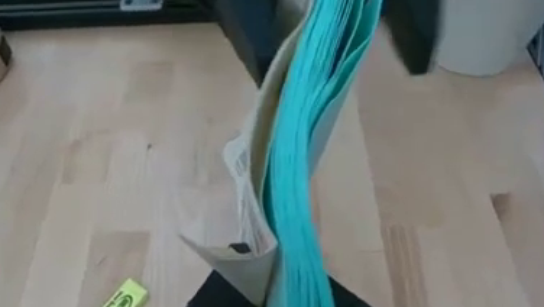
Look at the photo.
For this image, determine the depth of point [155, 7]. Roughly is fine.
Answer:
21in
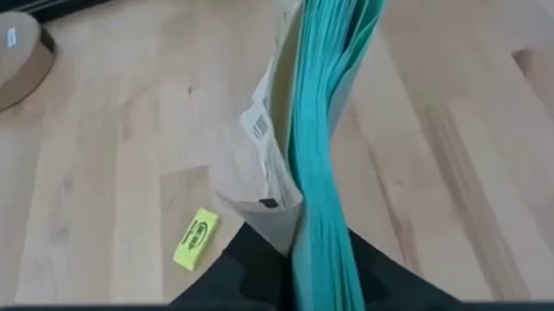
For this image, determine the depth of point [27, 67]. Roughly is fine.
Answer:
18in
